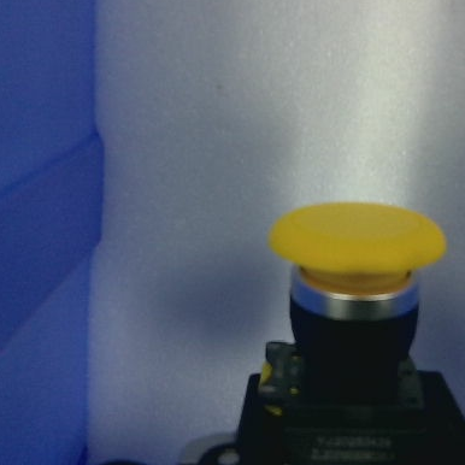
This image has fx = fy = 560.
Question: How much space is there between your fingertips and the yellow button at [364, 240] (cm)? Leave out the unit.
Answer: 5.3

